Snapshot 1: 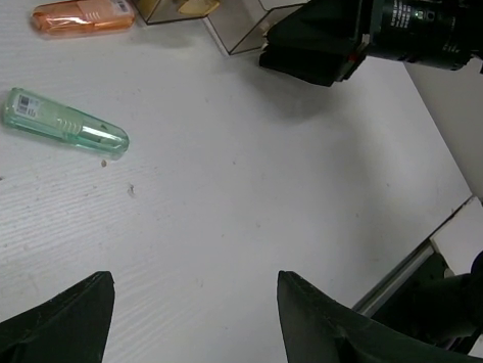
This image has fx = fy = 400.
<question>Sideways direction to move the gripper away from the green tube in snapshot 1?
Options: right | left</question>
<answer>right</answer>
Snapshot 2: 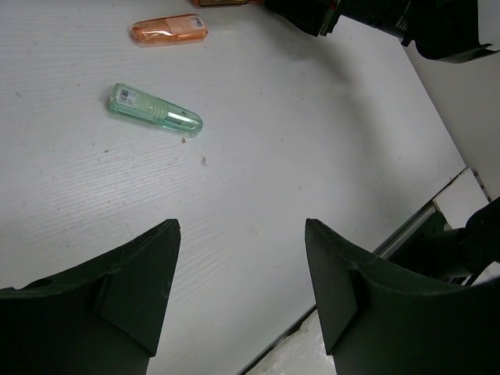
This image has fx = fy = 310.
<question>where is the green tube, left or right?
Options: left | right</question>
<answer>left</answer>
